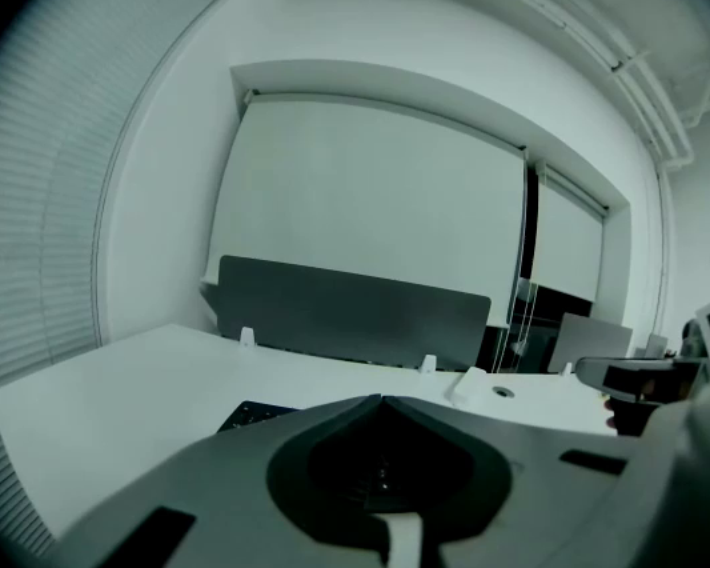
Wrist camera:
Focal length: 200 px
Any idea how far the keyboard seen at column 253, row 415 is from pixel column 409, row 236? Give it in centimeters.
67.2 centimetres.
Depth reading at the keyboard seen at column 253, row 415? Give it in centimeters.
26.5 centimetres.
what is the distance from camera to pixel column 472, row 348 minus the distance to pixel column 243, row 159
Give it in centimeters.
-17.6 centimetres.
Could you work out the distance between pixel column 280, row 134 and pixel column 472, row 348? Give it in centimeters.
103.1 centimetres.
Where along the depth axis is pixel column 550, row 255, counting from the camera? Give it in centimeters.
73.3 centimetres.
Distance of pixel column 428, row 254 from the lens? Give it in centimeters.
69.7 centimetres.
